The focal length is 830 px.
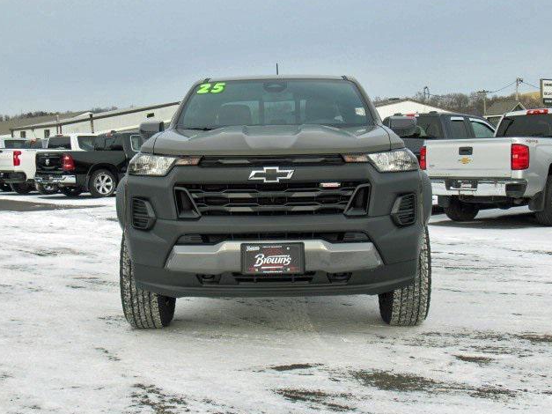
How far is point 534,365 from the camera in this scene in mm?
4729

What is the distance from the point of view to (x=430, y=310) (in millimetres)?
6417

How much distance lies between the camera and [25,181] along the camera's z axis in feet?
79.4

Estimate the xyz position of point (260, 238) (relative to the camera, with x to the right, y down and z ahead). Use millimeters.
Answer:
(-95, 186, 4980)

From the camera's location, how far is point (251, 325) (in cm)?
591

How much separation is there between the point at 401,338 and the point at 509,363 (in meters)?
0.83

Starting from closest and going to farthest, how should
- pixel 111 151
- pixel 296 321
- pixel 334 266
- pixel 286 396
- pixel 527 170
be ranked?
pixel 286 396 → pixel 334 266 → pixel 296 321 → pixel 527 170 → pixel 111 151

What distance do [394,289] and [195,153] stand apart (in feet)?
4.91

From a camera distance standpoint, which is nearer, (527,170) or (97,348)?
(97,348)

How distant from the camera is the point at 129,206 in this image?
5266 mm

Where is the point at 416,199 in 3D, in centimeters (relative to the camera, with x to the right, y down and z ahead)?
(88, -5, 523)

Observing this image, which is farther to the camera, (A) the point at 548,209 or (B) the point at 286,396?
(A) the point at 548,209

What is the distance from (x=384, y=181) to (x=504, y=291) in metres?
2.77

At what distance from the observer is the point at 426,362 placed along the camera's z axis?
4.81 meters

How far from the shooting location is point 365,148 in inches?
202

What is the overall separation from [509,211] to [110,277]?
9.99 meters

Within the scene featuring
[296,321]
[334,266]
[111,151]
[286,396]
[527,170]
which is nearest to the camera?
[286,396]

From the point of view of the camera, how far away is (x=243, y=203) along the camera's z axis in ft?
16.4

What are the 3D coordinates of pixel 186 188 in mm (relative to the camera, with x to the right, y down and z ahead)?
(-544, -109, 5063)

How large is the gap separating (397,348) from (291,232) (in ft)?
3.26

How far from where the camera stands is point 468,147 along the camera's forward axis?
41.5 feet

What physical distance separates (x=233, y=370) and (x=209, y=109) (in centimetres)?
250
